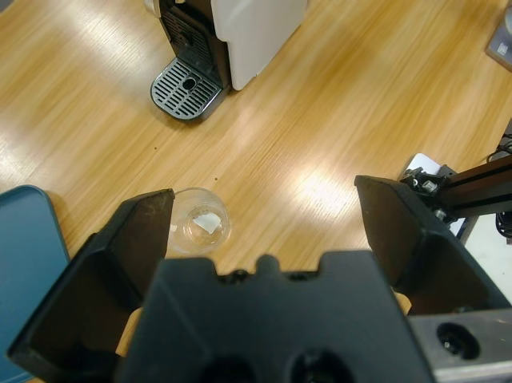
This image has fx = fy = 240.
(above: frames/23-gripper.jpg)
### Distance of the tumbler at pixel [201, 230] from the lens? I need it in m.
In camera coordinates, the tumbler at pixel [201, 230] has a depth of 0.331 m.

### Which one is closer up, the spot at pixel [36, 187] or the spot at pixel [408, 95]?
Measured from the camera, the closer of the spot at pixel [36, 187] and the spot at pixel [408, 95] is the spot at pixel [36, 187].

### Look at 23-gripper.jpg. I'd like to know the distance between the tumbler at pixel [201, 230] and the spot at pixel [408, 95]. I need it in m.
A string stretched from the tumbler at pixel [201, 230] to the spot at pixel [408, 95] would measure 0.390 m.

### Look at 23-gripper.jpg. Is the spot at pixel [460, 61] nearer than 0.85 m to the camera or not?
yes

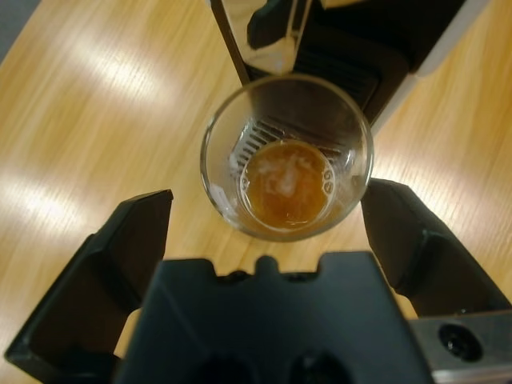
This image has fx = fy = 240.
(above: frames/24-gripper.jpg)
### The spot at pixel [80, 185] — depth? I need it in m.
Measured from the camera, the spot at pixel [80, 185] is 0.234 m away.

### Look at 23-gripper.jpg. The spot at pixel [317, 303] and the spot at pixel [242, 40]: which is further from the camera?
As for the spot at pixel [317, 303] and the spot at pixel [242, 40], the farther away is the spot at pixel [242, 40].

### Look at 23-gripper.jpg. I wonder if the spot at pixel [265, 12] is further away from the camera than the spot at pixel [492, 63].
no

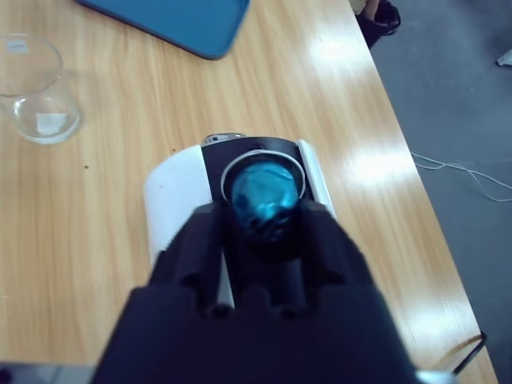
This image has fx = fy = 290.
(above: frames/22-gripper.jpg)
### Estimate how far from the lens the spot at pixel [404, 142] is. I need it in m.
From where the picture was taken, the spot at pixel [404, 142] is about 0.488 m away.

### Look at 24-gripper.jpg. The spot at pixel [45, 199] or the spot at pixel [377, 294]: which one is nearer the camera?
In the depth comparison of the spot at pixel [45, 199] and the spot at pixel [377, 294], the closer one is the spot at pixel [377, 294].

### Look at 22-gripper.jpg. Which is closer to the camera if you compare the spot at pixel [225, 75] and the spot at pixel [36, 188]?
In the comparison between the spot at pixel [225, 75] and the spot at pixel [36, 188], the closer to the camera is the spot at pixel [36, 188].

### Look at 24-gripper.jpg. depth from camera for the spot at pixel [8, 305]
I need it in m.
The spot at pixel [8, 305] lies at roughly 0.227 m from the camera.

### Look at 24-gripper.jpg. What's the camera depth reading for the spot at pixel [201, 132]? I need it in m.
The camera is separated from the spot at pixel [201, 132] by 0.225 m.

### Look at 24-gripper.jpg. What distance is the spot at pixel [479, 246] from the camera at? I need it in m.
The estimated depth of the spot at pixel [479, 246] from the camera is 0.184 m.

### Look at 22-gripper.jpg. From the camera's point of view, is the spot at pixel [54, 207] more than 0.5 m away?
no

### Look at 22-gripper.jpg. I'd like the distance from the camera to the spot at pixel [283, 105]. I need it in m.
The spot at pixel [283, 105] sits 0.443 m from the camera.

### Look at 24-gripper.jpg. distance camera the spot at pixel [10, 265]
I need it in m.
Measured from the camera, the spot at pixel [10, 265] is 0.233 m away.

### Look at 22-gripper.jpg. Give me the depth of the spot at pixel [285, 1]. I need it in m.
The range from the camera to the spot at pixel [285, 1] is 0.533 m.

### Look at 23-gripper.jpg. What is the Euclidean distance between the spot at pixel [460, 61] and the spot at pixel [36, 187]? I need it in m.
Between the spot at pixel [460, 61] and the spot at pixel [36, 187], the distance is 0.692 m.

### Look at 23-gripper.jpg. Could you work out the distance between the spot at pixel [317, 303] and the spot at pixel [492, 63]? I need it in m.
The spot at pixel [317, 303] and the spot at pixel [492, 63] sit about 0.604 m from each other.

